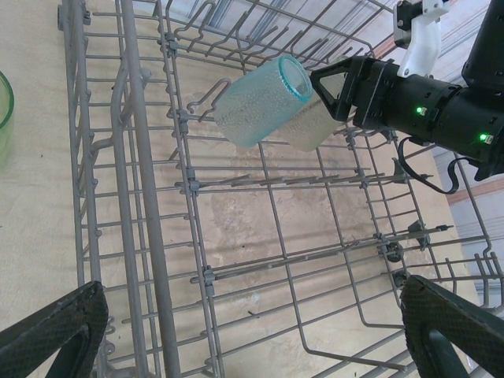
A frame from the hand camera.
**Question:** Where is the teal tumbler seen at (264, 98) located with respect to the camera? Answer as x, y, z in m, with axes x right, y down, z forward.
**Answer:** (0.017, -0.092, 0.318)

